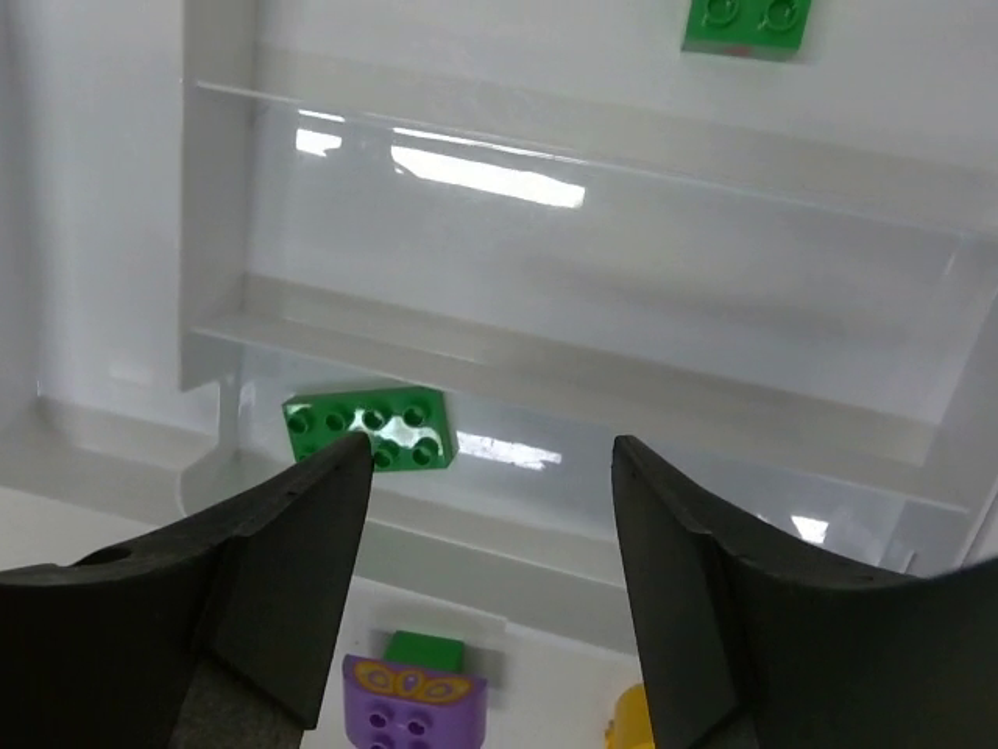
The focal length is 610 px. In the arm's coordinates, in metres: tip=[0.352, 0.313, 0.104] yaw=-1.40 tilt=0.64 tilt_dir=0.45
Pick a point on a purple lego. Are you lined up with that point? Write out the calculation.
Purple lego: at (399, 706)
Going straight down, the gripper lands at: (543, 367)
Error right in the image ≈ -0.051 m
Error up in the image ≈ -0.134 m
Image right, in the arm's axes = (cos(yaw), sin(yaw)) = (cos(-1.40), sin(-1.40)) = (0.170, -0.985)
Image up, in the arm's axes = (-sin(yaw), cos(yaw)) = (0.985, 0.170)
Move = error right · image right + error up · image up = -0.051 · (0.170, -0.985) + (-0.134) · (0.985, 0.170) = (-0.141, 0.027) m
Goal = tip + move = (0.352, 0.313) + (-0.141, 0.027) = (0.211, 0.340) m
Distance to move = √((-0.141)² + 0.027²) = 0.144 m
Lined up (within 0.02 m)? 0.144 ≥ 0.02, so no
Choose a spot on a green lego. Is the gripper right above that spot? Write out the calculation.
Green lego: at (403, 420)
Going straight down, the gripper lands at: (543, 367)
Error right in the image ≈ -0.050 m
Error up in the image ≈ -0.021 m
Image right, in the arm's axes = (cos(yaw), sin(yaw)) = (cos(-1.40), sin(-1.40)) = (0.170, -0.985)
Image up, in the arm's axes = (-sin(yaw), cos(yaw)) = (0.985, 0.170)
Move = error right · image right + error up · image up = -0.050 · (0.170, -0.985) + (-0.021) · (0.985, 0.170) = (-0.029, 0.046) m
Goal = tip + move = (0.352, 0.313) + (-0.029, 0.046) = (0.323, 0.359) m
Distance to move = √((-0.029)² + 0.046²) = 0.054 m
Lined up (within 0.02 m)? 0.054 ≥ 0.02, so no
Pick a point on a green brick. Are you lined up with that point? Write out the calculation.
Green brick: at (438, 654)
Going straight down, the gripper lands at: (543, 367)
Error right in the image ≈ -0.044 m
Error up in the image ≈ -0.131 m
Image right, in the arm's axes = (cos(yaw), sin(yaw)) = (cos(-1.40), sin(-1.40)) = (0.170, -0.985)
Image up, in the arm's axes = (-sin(yaw), cos(yaw)) = (0.985, 0.170)
Move = error right · image right + error up · image up = -0.044 · (0.170, -0.985) + (-0.131) · (0.985, 0.170) = (-0.137, 0.021) m
Goal = tip + move = (0.352, 0.313) + (-0.137, 0.021) = (0.215, 0.334) m
Distance to move = √((-0.137)² + 0.021²) = 0.139 m
Lined up (within 0.02 m)? 0.139 ≥ 0.02, so no
